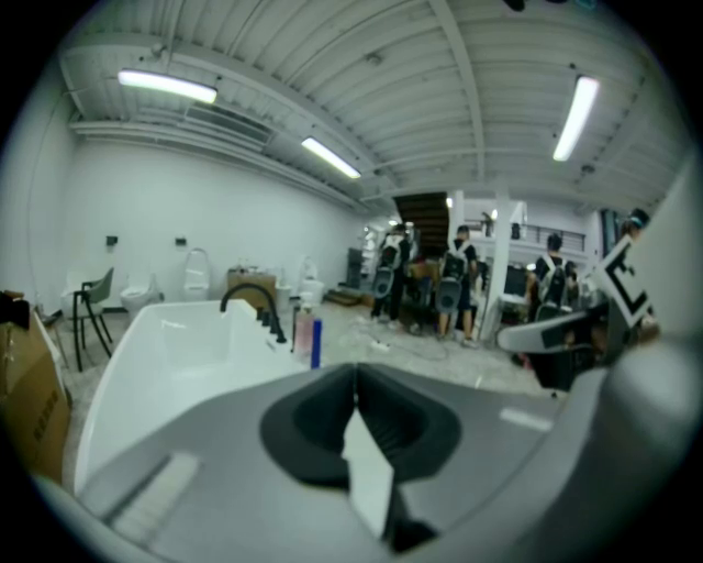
* **pixel [266, 221] distance to camera:** 2.8 m
* **additional distance pixel [326, 255] beyond pixel [226, 242]:** 1.8 m
* **depth at pixel [199, 298]:** 1.8 m
* **pixel [356, 166] distance to camera:** 2.8 m
* **distance between pixel [203, 239] and pixel [277, 153]:** 2.0 m
* **farther from camera (pixel [277, 153] vs pixel [203, 239]):** pixel [277, 153]
